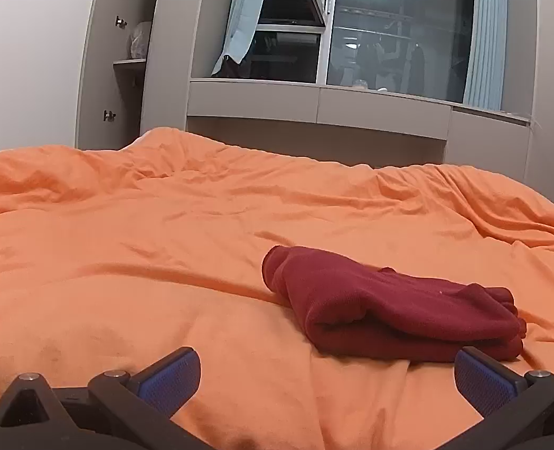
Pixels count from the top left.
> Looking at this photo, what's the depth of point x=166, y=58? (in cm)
The camera is 194.6 cm from point x=166, y=58.
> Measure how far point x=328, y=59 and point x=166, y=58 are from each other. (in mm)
Roughly 1106 mm in a straight line.
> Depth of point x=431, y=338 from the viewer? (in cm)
Looks like 25.5 cm.
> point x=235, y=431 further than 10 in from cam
No.
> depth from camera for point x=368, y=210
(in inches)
It's about 38.9 in away.
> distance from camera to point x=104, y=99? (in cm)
I'd estimate 203.0 cm.
